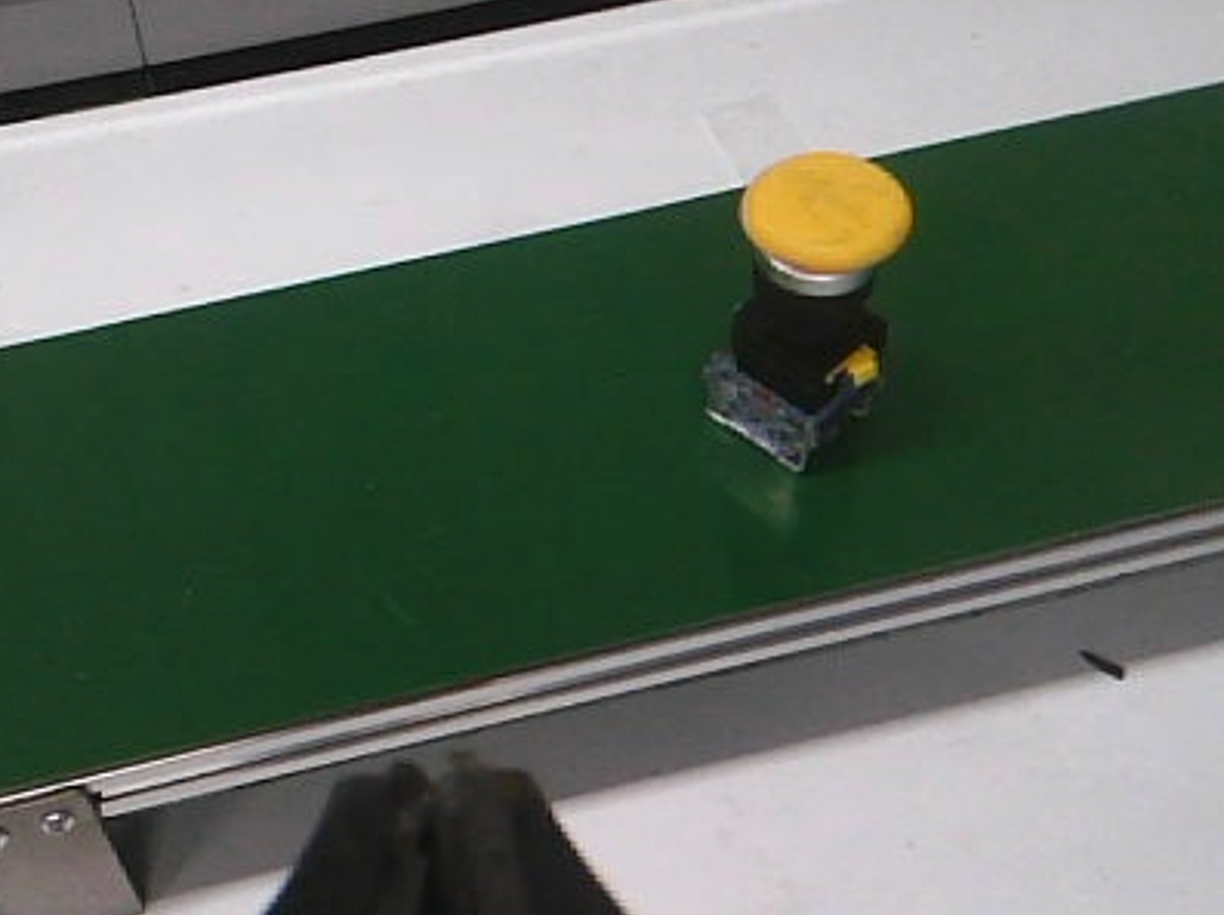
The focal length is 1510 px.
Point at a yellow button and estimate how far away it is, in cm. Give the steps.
Pixel: (821, 211)
Edge pixels: (741, 212), (911, 212)
Size in the image = 911 - 741 = 170 px
True size ≈ 3.8 cm
Distance from the camera = focal length · true size / size in the image = 1510 · 3.8 / 170 = 33.8 cm
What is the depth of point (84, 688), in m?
0.37
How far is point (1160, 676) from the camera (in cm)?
43.0
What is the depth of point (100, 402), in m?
0.43
